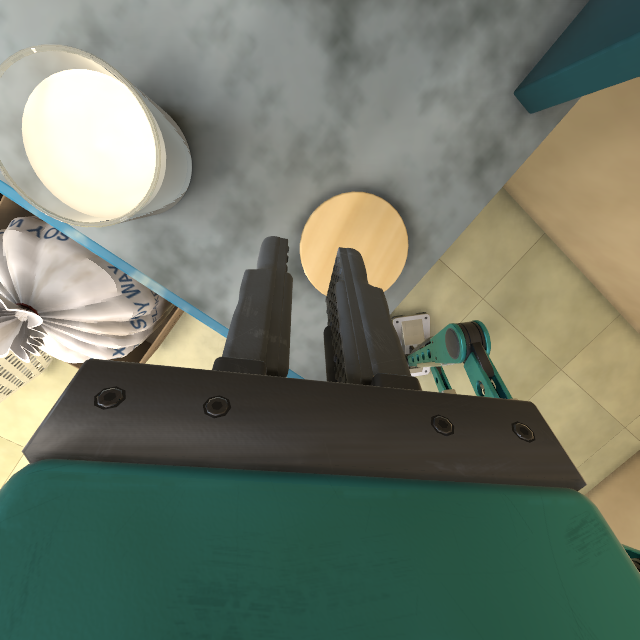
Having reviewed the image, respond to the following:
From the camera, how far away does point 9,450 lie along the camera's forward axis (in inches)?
41.72

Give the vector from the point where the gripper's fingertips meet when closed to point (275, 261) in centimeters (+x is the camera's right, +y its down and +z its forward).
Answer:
(-1.1, 0.1, -2.8)

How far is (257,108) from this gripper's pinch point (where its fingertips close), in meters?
0.130

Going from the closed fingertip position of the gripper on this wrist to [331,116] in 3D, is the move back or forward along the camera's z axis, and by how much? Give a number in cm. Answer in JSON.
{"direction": "forward", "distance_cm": 6.5}

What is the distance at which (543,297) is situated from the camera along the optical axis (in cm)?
105.3

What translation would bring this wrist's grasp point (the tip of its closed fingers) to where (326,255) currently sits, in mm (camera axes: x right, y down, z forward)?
(10, -23, 84)

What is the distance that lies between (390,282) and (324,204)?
73 mm

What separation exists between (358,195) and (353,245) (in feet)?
0.107

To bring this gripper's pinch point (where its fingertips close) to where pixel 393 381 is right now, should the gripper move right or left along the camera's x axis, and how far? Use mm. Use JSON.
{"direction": "right", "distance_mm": 24}

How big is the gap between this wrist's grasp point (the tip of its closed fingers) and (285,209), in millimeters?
99

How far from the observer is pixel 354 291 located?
4.67 inches

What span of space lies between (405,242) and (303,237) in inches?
2.82

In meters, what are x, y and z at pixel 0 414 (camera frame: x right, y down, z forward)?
(-0.960, 0.284, 1.016)

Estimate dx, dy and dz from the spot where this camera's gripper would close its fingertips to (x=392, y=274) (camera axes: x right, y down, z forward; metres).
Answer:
(0.058, -0.011, 0.093)

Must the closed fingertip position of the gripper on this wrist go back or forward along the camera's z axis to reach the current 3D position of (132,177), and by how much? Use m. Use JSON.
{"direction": "forward", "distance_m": 0.023}

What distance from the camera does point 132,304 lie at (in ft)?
2.107

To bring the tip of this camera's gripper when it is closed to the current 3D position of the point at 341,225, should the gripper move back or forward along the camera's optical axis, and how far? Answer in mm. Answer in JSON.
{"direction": "forward", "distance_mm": 78}

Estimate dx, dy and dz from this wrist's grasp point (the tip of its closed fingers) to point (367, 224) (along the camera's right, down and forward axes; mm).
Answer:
(38, -43, 79)

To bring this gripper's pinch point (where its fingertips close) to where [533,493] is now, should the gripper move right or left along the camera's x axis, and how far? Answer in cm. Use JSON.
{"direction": "right", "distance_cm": 4.2}

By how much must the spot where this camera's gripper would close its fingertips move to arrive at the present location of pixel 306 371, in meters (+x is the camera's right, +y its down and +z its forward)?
(-0.006, 0.064, 0.125)
